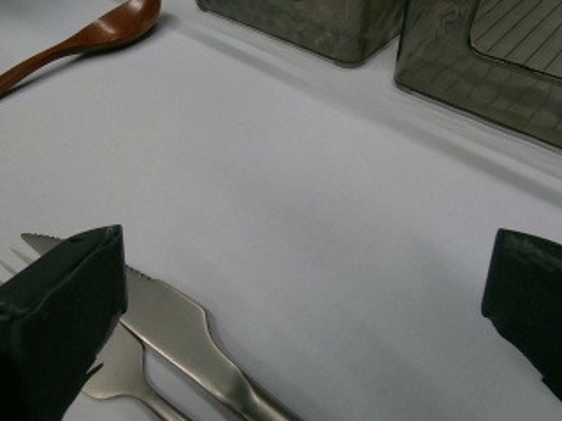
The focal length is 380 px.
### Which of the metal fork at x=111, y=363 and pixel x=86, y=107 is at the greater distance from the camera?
Pixel x=86, y=107.

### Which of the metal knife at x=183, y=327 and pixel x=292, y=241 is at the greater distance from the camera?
Pixel x=292, y=241.

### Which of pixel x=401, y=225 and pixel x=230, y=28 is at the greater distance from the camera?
Pixel x=230, y=28.

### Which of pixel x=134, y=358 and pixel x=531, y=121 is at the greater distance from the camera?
Pixel x=531, y=121.

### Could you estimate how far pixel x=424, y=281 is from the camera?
0.139 metres.

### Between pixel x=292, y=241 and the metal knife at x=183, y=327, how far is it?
0.052 metres.

